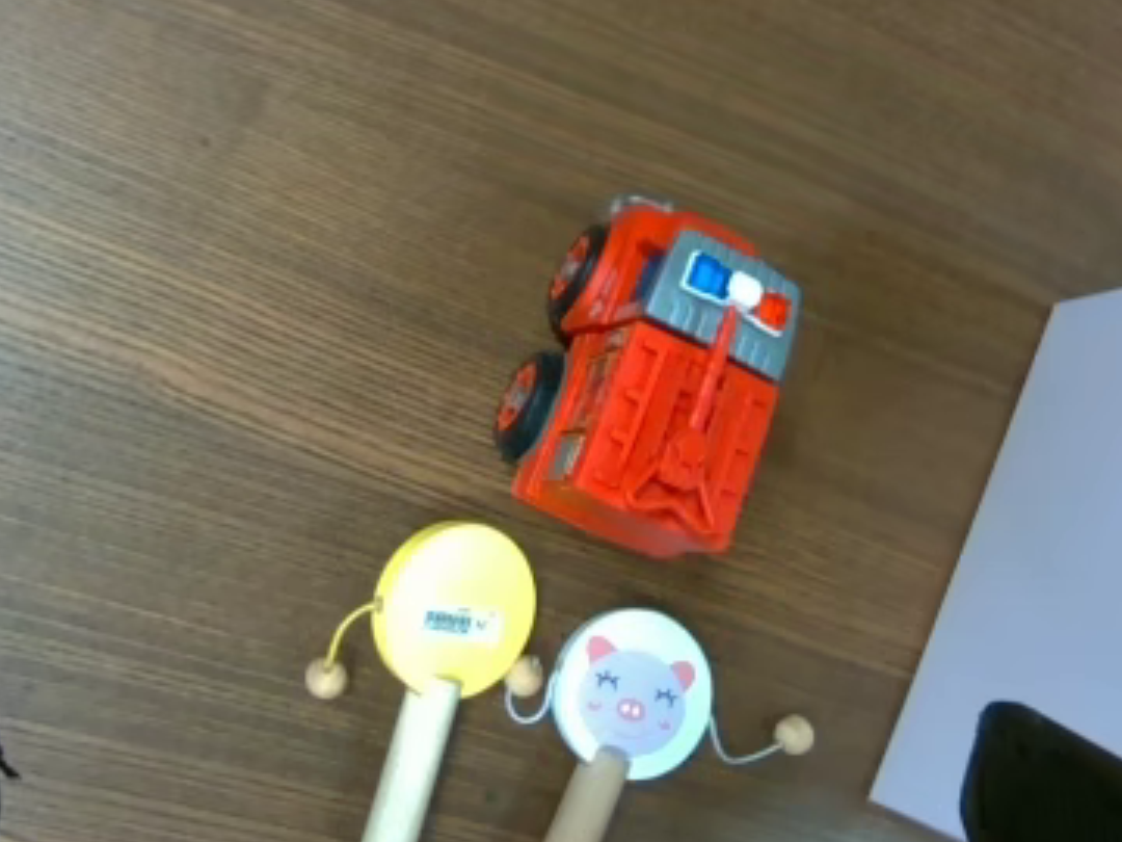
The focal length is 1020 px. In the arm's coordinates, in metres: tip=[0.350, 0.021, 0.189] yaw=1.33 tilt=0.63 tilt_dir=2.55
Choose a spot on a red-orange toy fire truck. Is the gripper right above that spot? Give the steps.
Red-orange toy fire truck: at (634, 419)
Going straight down, the gripper lands at: (308, 602)
Error right in the image ≈ 0.071 m
Error up in the image ≈ 0.048 m
Image right, in the arm's axes = (cos(yaw), sin(yaw)) = (cos(1.33), sin(1.33)) = (0.238, 0.971)
Image up, in the arm's axes = (-sin(yaw), cos(yaw)) = (-0.971, 0.238)
Move = error right × image right + error up × image up = 0.071 × (0.238, 0.971) + 0.048 × (-0.971, 0.238) = (-0.030, 0.080) m
Goal = tip + move = (0.350, 0.021) + (-0.030, 0.080) = (0.320, 0.101) m
Distance to move = √((-0.030)² + 0.080²) = 0.085 m
Lined up (within 0.02 m)? 0.085 ≥ 0.02, so no
